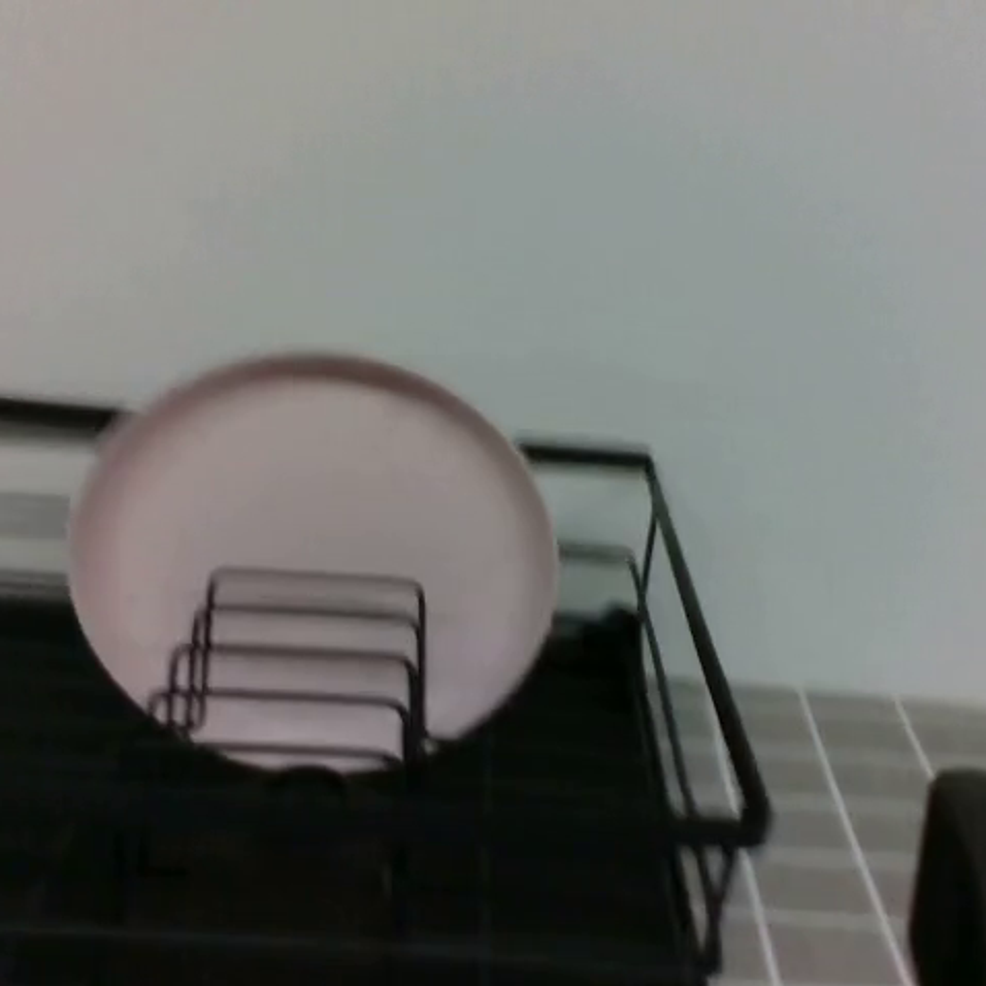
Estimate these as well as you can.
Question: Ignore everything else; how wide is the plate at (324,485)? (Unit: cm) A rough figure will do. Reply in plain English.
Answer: The width across the plate at (324,485) works out to 18 cm.

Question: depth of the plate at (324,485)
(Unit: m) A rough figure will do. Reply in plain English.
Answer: Along the camera's viewing axis, the plate at (324,485) is 0.48 m out.

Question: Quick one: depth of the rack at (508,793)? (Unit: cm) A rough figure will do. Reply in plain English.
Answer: The rack at (508,793) has a depth from the camera of 47 cm.

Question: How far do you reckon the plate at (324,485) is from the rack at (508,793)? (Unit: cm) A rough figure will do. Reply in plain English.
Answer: The vector from the plate at (324,485) to the rack at (508,793) has a length of 14 cm.

